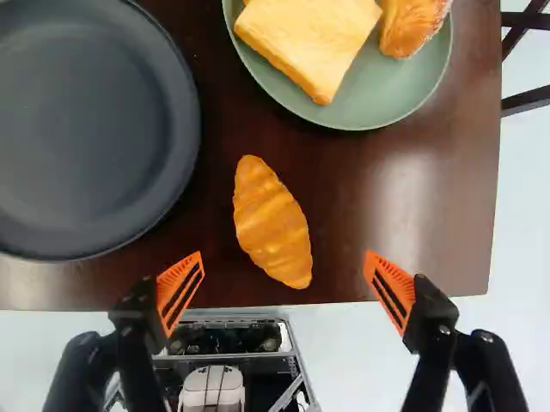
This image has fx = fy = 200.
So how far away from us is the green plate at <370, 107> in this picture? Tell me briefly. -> It's roughly 22.8 centimeters from the lens.
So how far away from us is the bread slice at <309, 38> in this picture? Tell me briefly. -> It's roughly 19.2 centimeters from the lens.
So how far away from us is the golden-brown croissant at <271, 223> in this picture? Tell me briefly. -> It's roughly 18.0 centimeters from the lens.
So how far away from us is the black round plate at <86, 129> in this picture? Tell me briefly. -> It's roughly 18.7 centimeters from the lens.
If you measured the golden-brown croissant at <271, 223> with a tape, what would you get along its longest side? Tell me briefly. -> Maybe 11.9 centimeters.
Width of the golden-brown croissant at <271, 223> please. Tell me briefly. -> 6.7 centimeters, roughly.
